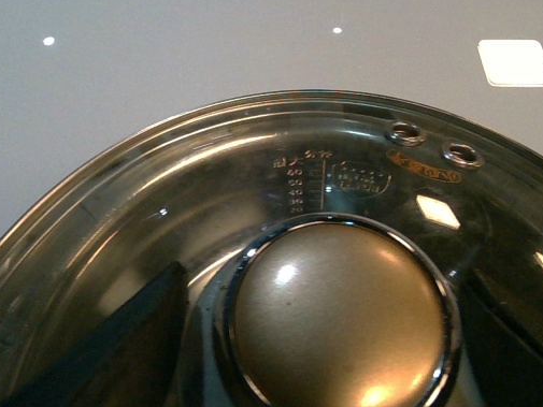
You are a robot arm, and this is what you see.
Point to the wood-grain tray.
wood-grain tray not found
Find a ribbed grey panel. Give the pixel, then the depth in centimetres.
no ribbed grey panel in this image
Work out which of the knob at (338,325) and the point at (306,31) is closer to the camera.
knob at (338,325)
